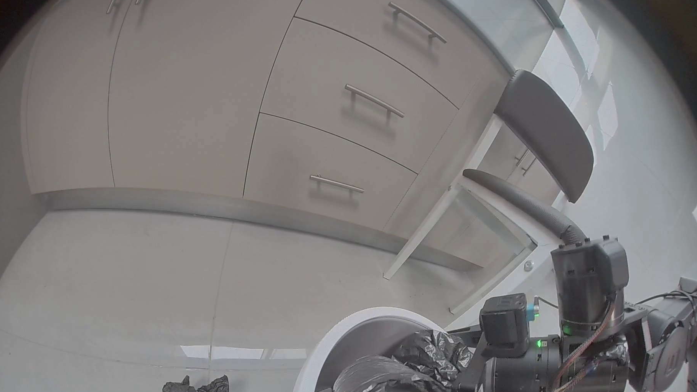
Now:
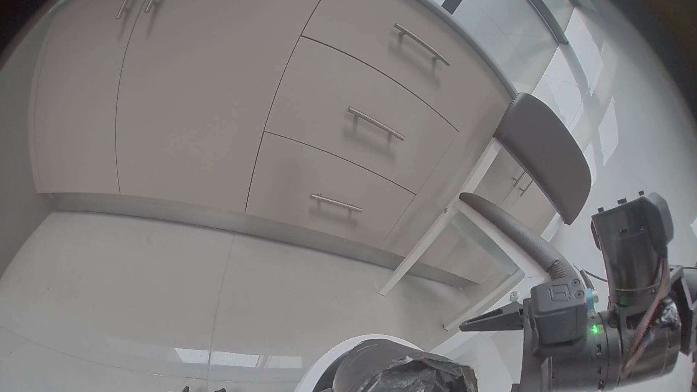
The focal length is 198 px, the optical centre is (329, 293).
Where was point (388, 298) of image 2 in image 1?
[393, 282]
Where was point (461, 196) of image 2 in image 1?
[465, 172]
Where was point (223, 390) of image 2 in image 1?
[225, 378]
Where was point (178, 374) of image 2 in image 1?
[179, 365]
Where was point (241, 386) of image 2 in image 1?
[244, 375]
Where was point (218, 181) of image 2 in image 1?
[214, 166]
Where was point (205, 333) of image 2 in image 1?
[205, 322]
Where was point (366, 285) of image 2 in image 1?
[370, 269]
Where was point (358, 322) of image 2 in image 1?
[363, 306]
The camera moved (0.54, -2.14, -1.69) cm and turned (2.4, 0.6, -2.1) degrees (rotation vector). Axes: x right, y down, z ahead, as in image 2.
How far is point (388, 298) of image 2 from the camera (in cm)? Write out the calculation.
Same point in image 1: (393, 282)
Lens distortion: small
Without the rotation = (393, 282) rotated by (-2.4, -0.6, 2.1) degrees = (391, 293)
Parallax in y = 293 − 298 = -5 px, too small to triangulate
Estimated depth ≈ 71.4 cm
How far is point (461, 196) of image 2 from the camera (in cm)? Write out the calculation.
Same point in image 1: (465, 172)
Lens distortion: too large to triangulate
Estimated depth ≈ 39.7 cm
